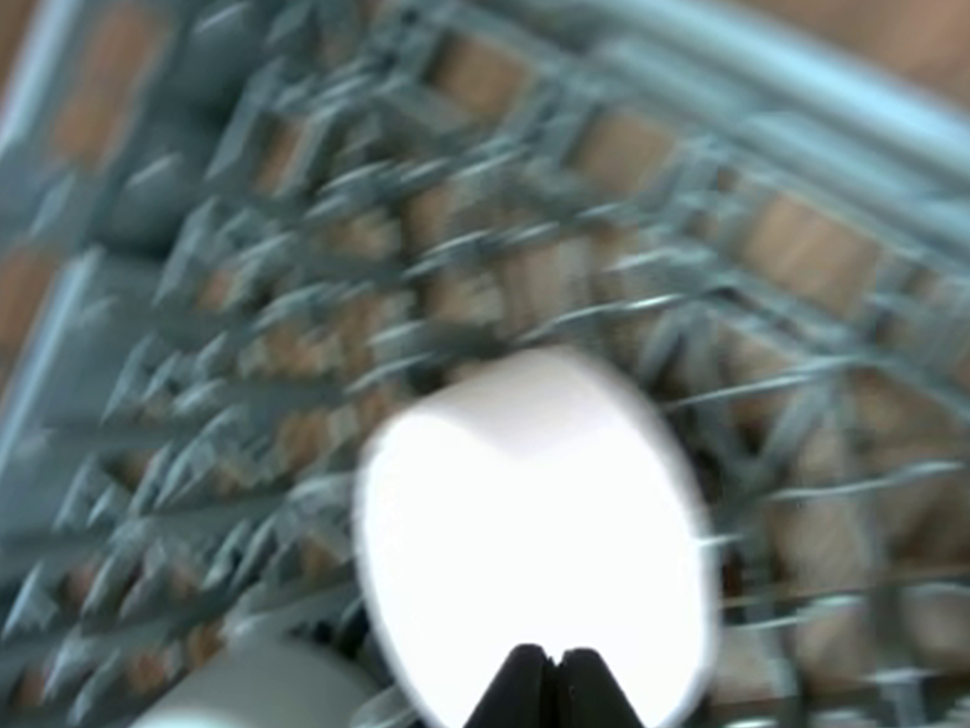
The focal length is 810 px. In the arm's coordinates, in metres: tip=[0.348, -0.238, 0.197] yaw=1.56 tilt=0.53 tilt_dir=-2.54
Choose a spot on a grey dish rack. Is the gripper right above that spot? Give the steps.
Grey dish rack: at (325, 224)
Going straight down, the gripper lands at: (699, 530)
Gap right in the picture ≈ -0.166 m
Gap up in the picture ≈ 0.103 m
Picture right, in the arm's axes = (cos(yaw), sin(yaw)) = (cos(1.56), sin(1.56)) = (0.011, 1.000)
Picture up, in the arm's axes = (-sin(yaw), cos(yaw)) = (-1.000, 0.011)
Move = gap right × picture right + gap up × picture up = -0.166 × (0.011, 1.000) + 0.103 × (-1.000, 0.011) = (-0.105, -0.165) m
New position = tip + move = (0.348, -0.238) + (-0.105, -0.165) = (0.243, -0.403) m
Distance to move = √((-0.105)² + (-0.165)²) = 0.196 m
Lined up (within 0.02 m)? 0.196 ≥ 0.02, so no
